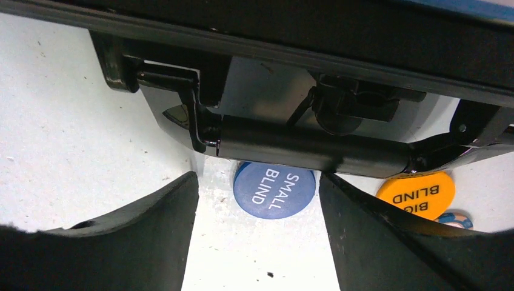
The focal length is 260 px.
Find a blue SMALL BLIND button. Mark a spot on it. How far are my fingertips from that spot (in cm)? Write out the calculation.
Where the fingertips would meet: at (258, 176), depth ≈ 14.9 cm
Blue SMALL BLIND button: at (273, 188), depth ≈ 15.1 cm
Ahead = object depth − fingertip depth = 15.1 − 14.9 = 0.2 cm
Right of the fingertips ≈ 0.9 cm
Down from the fingertips ≈ 0.7 cm
Straight-line distance = √(ahead² + right² + down²) = √(0.2² + 0.9² + 0.7²) = 1.2 cm
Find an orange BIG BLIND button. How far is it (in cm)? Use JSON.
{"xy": [422, 195], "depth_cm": 16.1}
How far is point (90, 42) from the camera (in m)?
0.113
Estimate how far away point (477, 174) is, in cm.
15.9
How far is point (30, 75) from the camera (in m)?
0.119
